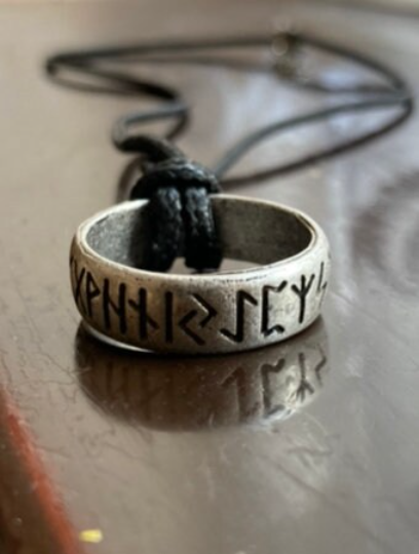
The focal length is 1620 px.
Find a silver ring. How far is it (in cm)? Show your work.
Pixel: (205, 294)
Edge pixels: (72, 288), (329, 272)
Apparent size = sqrt((329 - 72)^2 + (288 - 272)^2) = 257 px
Real size ≈ 2.2 cm
Distance = focal length * real size / apparent size = 1620 * 2.2 / 257 = 13.9 cm
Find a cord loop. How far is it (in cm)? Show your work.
Pixel: (179, 211)
Edge pixels: (157, 140), (191, 267)
Apparent size = sqrt((191 - 157)^2 + (267 - 140)^2) = 131 px
Real size ≈ 1.3 cm
Distance = focal length * real size / apparent size = 1620 * 1.3 / 131 = 16.1 cm
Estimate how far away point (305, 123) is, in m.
0.216
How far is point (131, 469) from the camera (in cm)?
12.1
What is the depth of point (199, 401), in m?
0.130
